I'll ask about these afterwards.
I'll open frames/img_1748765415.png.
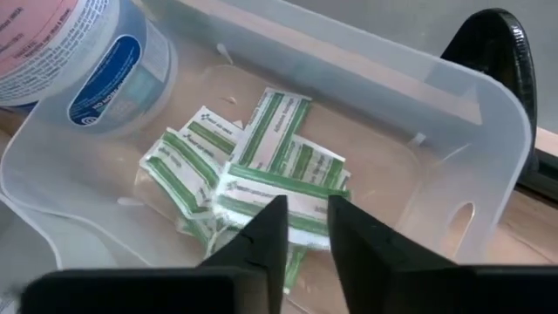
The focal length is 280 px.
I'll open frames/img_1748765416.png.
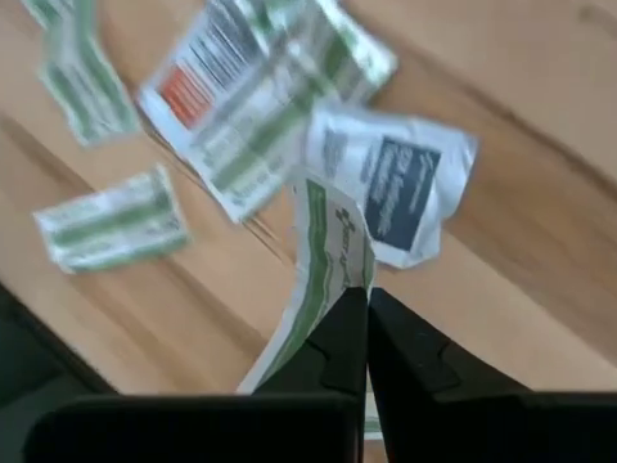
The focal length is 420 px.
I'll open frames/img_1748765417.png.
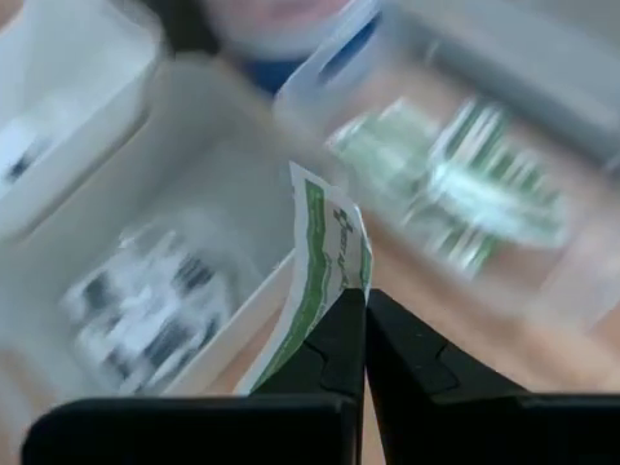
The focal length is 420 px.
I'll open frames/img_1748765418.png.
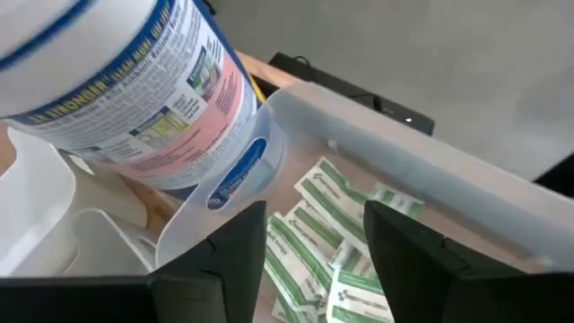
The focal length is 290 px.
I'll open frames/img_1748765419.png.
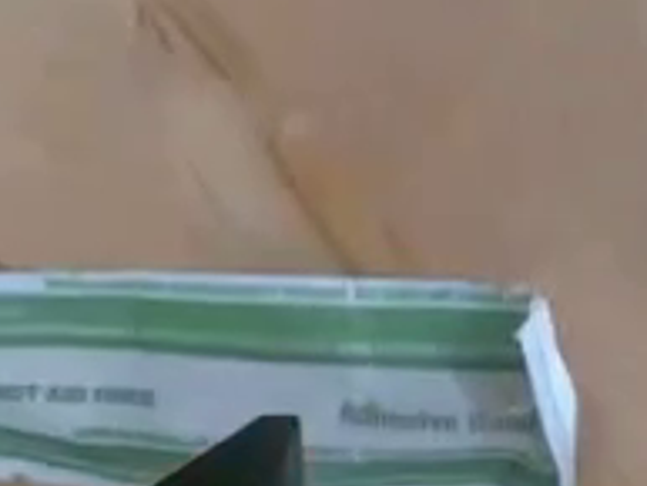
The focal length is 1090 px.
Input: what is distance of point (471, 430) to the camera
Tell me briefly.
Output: Around 12.6 centimetres.
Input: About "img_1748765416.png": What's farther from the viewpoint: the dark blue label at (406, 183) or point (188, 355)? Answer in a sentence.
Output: That's point (188, 355).
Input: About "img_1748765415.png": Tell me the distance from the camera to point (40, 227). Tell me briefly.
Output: Depth: 11.9 centimetres.
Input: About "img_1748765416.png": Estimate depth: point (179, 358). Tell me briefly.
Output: Around 20.2 centimetres.
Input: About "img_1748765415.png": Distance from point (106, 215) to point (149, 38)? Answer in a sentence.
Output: That's roughly 12.3 centimetres.
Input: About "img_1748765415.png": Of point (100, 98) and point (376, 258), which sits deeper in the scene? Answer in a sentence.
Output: Point (100, 98) is more distant.
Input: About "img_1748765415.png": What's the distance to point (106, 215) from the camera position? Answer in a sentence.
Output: Its depth is about 19.5 centimetres.
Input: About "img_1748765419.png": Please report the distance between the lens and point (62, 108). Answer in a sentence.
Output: I'd estimate 12.5 centimetres.
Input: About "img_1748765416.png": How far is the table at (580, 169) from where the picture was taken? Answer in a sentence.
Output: Its depth is about 11.7 centimetres.
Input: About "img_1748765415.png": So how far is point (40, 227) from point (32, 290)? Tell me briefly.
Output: Roughly 11.2 centimetres in a straight line.
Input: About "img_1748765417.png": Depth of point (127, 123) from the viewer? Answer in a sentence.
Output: The camera is 25.5 centimetres from point (127, 123).
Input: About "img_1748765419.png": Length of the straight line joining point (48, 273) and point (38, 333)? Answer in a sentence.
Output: I'd say 0.8 centimetres.
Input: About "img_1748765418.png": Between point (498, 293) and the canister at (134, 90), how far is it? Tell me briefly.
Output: Around 12.7 centimetres.
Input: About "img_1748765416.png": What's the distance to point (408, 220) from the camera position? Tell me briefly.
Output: Close to 14.1 centimetres.
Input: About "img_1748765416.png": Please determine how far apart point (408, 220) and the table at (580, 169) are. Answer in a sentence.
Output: That's roughly 5.3 centimetres.
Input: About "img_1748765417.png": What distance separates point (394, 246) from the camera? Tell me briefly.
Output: 27.6 centimetres from the camera.
